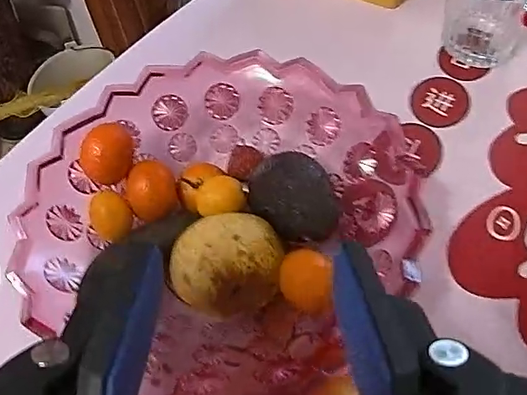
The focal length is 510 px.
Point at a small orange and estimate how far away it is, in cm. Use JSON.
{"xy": [107, 147], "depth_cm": 35.2}
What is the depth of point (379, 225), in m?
0.319
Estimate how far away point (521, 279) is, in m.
0.319
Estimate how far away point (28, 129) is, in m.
1.441
